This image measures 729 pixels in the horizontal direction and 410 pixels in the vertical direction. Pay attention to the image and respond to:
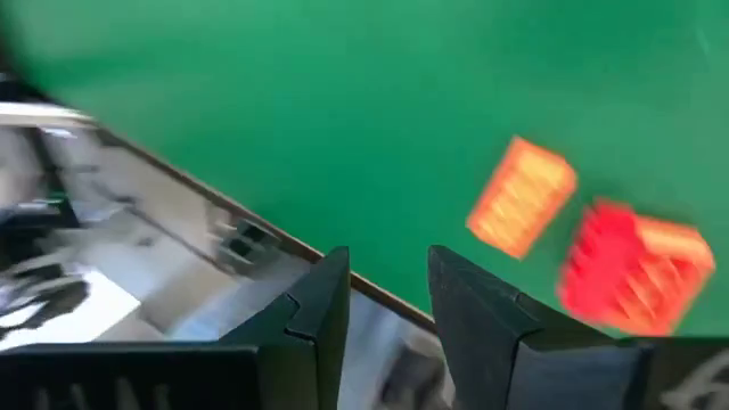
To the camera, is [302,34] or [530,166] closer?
[530,166]

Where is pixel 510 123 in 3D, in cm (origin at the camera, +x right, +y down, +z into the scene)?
(8.6, -4.7, 21.5)

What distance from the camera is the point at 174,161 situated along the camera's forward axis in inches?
16.30

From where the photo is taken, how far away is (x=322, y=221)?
1.112ft

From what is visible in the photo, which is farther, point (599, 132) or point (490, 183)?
point (490, 183)

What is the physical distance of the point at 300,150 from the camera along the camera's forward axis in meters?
0.31

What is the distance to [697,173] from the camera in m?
0.18

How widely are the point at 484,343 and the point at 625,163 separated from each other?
18.0 centimetres

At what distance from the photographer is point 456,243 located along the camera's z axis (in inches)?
10.90

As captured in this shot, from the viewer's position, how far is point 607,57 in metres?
0.18

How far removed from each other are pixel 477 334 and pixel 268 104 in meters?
0.27

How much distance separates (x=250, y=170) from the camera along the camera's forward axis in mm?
354

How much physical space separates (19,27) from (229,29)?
0.35 m

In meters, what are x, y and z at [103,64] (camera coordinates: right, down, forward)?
(-0.273, -0.149, 0.388)

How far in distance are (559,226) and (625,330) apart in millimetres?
84

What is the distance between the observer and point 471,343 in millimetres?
76

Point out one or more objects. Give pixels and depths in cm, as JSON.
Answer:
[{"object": "orange block", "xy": [523, 197], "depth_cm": 21.4}, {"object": "red block", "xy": [632, 268], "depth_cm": 20.3}]

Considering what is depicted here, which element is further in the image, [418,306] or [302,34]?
[418,306]
